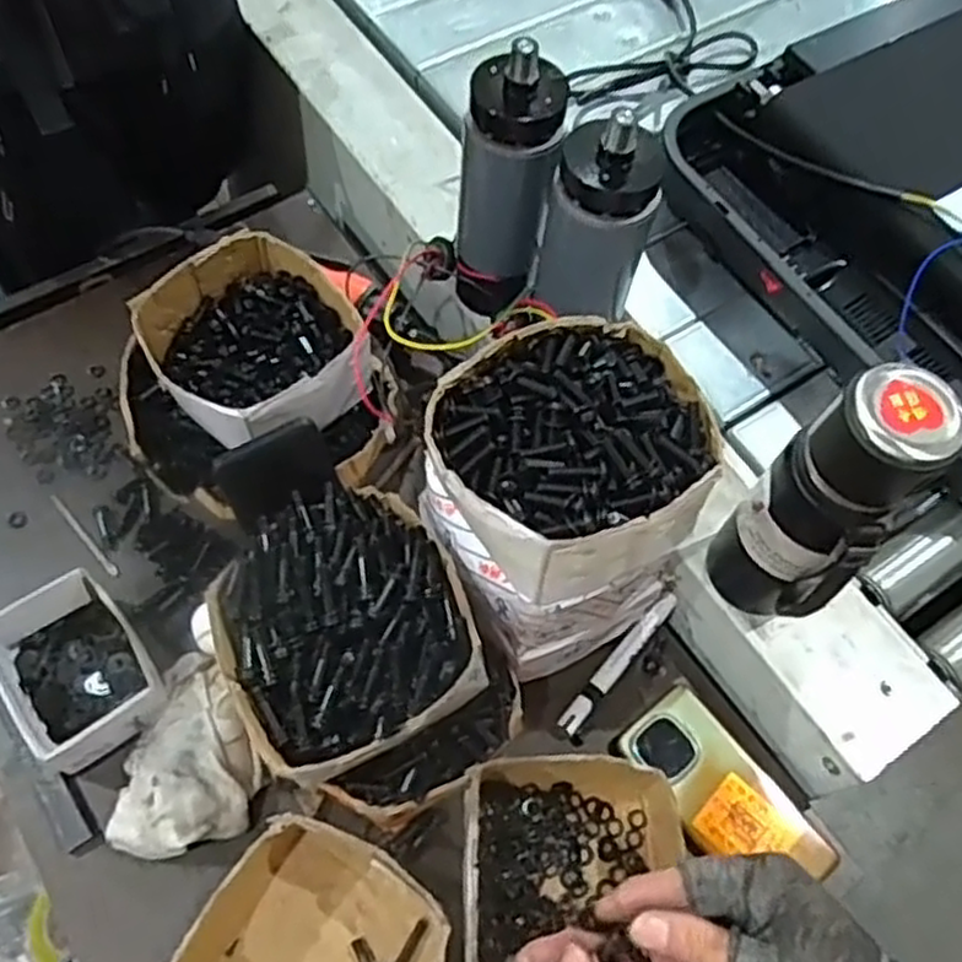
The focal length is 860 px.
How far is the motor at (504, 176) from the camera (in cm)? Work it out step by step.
Opposite edges: (527, 37), (487, 317)
True span across the view ≈ 22.3 cm
Span in pixels = √((527 - 487)² + (317 - 37)²) = 283 px
Distance from the camera = focal length · true span / span in pixels = 860 · 22.3 / 283 = 67.8 cm
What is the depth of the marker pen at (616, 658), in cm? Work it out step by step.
Opposite edges: (671, 591), (566, 738)
True span across the view ≈ 14.2 cm
Span in pixels = √((671 - 566)² + (738 - 591)²) = 181 px
Distance from the camera = focal length · true span / span in pixels = 860 · 14.2 / 181 = 67.5 cm
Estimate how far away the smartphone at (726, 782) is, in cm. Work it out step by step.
Opposite edges: (659, 699), (820, 879)
True span across the view ≈ 18.0 cm
Span in pixels = √((820 - 659)² + (879 - 699)²) = 241 px
Distance from the camera = focal length · true span / span in pixels = 860 · 18.0 / 241 = 64.2 cm
